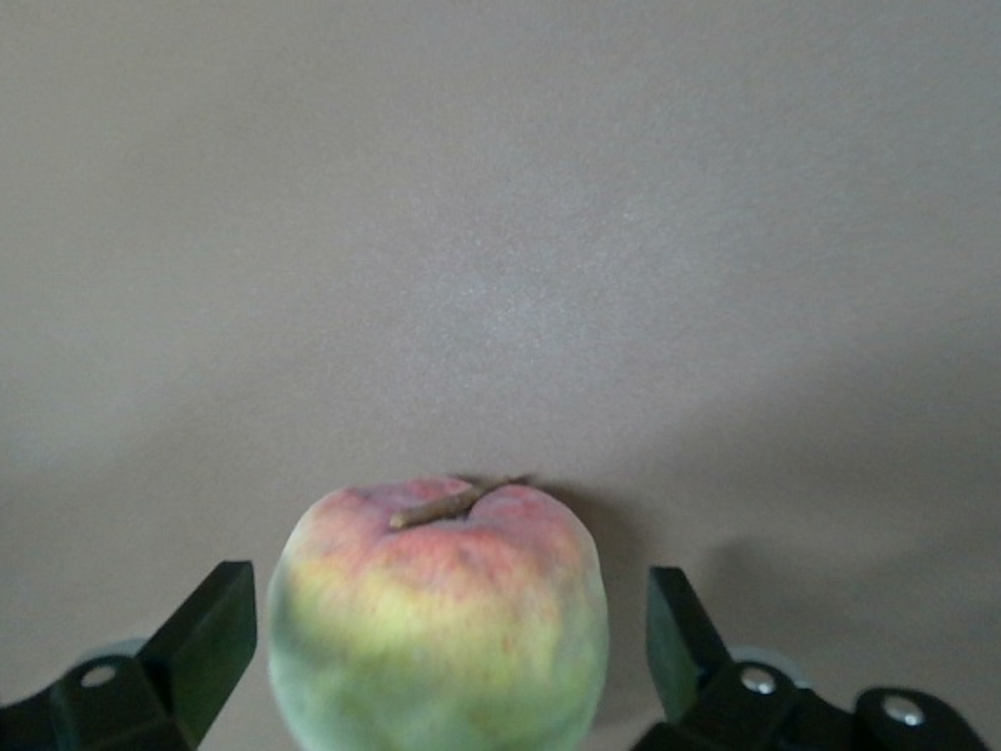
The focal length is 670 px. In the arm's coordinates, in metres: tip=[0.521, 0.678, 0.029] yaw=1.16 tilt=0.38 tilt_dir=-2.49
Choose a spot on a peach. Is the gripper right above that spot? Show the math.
Peach: pixel (432, 633)
Going straight down, the gripper lands at: (456, 581)
Error right in the picture ≈ 0.009 m (measured in the arm's xy plane; from this camera angle, the point appears left of the landing spot)
Error up in the picture ≈ 0.000 m
Picture right, in the arm's axes = (cos(yaw), sin(yaw)) = (cos(1.16), sin(1.16)) = (0.399, 0.917)
Picture up, in the arm's axes = (-sin(yaw), cos(yaw)) = (-0.917, 0.399)
Move = error right × picture right + error up × picture up = 0.009 × (0.399, 0.917) + 0.000 × (-0.917, 0.399) = (0.004, 0.008) m
Goal = tip + move = (0.521, 0.678) + (0.004, 0.008) = (0.525, 0.686) m
Distance to move = √(0.004² + 0.008²) = 0.009 m
Lined up (within 0.02 m)? 0.009 < 0.02, so yes
